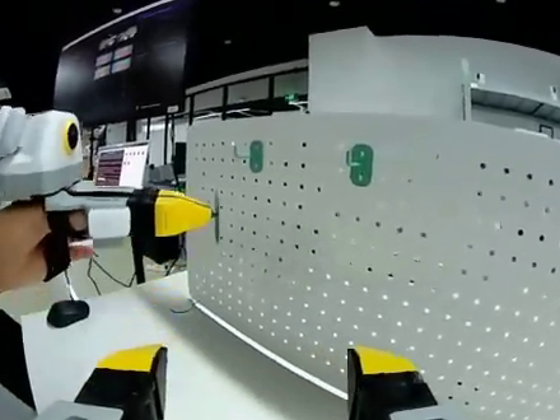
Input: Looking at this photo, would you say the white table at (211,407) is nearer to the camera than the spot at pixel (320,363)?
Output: Yes
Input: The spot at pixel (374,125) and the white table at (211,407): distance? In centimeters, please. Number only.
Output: 39.9
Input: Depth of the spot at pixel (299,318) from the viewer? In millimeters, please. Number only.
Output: 356
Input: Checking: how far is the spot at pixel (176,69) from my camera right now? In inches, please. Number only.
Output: 21.4
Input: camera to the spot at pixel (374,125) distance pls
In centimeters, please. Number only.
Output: 26.2
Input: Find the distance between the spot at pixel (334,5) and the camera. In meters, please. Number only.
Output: 2.052
